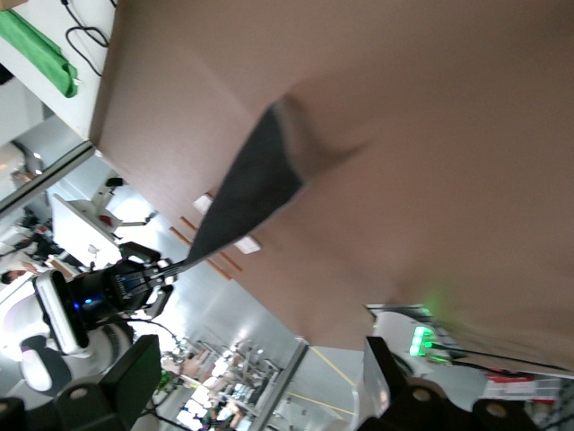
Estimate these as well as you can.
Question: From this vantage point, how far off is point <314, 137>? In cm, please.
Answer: 65.4 cm

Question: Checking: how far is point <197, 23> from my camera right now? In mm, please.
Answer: 607 mm

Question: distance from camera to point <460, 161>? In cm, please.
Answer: 52.9 cm

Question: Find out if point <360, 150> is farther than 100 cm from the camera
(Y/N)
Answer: N

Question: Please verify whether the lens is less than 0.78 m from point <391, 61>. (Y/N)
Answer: Y

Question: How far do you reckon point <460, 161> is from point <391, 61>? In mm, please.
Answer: 185 mm

